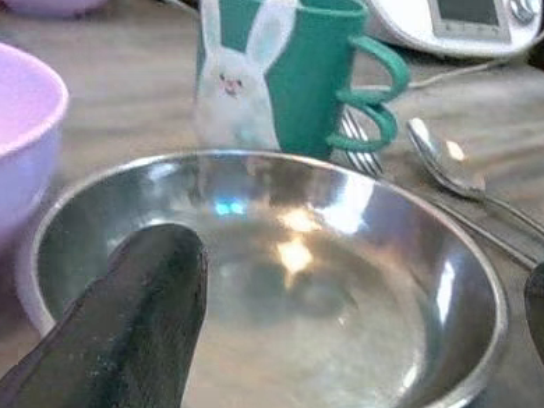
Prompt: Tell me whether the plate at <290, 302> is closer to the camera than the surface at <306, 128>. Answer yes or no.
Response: Yes

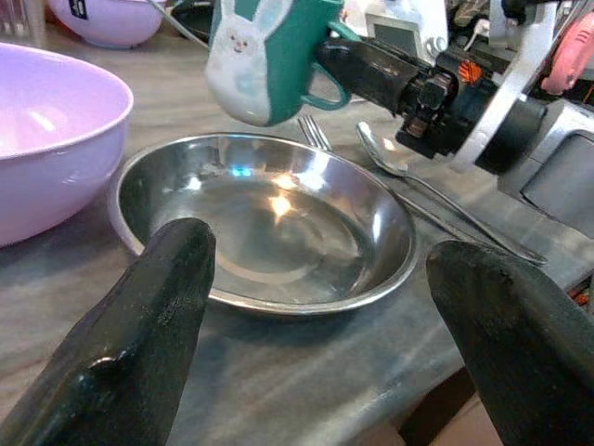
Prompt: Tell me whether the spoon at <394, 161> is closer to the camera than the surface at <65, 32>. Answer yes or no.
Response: Yes

